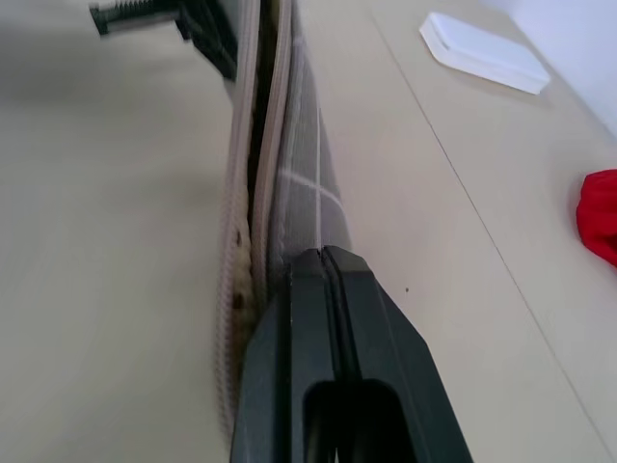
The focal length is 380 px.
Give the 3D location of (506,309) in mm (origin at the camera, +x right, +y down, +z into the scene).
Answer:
(147, 57, 273)

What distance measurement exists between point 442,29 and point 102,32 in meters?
0.41

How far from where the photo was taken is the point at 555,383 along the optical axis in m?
0.25

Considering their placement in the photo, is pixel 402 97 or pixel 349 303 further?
pixel 402 97

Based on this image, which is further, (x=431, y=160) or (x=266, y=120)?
(x=431, y=160)

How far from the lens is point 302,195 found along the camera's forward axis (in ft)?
0.32

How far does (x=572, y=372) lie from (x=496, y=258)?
9.3 centimetres

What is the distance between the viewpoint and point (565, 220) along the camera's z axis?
0.38m

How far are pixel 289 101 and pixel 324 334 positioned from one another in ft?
0.21

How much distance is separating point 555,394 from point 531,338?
3.7 cm

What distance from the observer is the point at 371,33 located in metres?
0.44

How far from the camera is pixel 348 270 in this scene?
7.3cm

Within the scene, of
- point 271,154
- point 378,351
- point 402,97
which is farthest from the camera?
point 402,97

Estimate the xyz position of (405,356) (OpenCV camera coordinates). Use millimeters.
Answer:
(16, 20, 61)

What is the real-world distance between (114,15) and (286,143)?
0.16m

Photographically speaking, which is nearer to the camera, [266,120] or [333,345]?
[333,345]

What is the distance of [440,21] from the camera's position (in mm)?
473

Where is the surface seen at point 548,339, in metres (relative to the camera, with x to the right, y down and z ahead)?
(0.176, 0.078, 0.271)

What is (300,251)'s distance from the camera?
9.3cm

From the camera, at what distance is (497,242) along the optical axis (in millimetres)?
317

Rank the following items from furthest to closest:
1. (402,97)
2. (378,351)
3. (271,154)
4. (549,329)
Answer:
(402,97) > (549,329) > (271,154) > (378,351)

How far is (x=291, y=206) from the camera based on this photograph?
9.5 cm

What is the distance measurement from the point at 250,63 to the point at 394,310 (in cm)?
6.8
